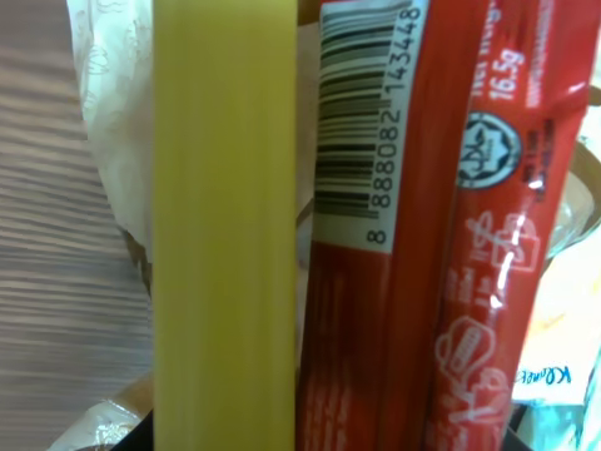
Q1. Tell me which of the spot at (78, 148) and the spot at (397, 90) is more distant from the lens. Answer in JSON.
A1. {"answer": "spot at (78, 148)"}

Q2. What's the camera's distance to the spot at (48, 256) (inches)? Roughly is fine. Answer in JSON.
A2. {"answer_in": 6}

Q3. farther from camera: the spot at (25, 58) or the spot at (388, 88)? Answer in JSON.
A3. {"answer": "spot at (25, 58)"}

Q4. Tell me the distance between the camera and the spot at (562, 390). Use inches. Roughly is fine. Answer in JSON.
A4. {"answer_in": 7}

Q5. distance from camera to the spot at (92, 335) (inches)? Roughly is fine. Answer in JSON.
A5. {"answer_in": 7}

